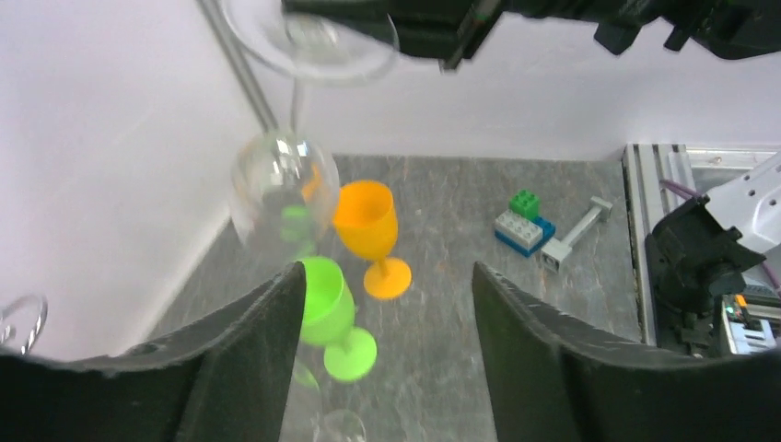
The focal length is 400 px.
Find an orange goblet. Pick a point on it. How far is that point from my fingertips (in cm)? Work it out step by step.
Where the fingertips would meet: pixel (391, 272), depth ≈ 14.9 cm
Orange goblet: pixel (367, 200), depth ≈ 53.2 cm
Forward = object depth - fingertip depth = 53.2 - 14.9 = 38.3 cm
Right of the fingertips ≈ -3.8 cm
Down from the fingertips ≈ -4.8 cm
Total distance = √(forward² + right² + down²) = √(38.3² + (-3.8)² + (-4.8)²) = 38.8 cm
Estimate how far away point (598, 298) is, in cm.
52.5
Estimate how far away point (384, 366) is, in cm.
52.2
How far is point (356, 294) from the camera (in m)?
0.605
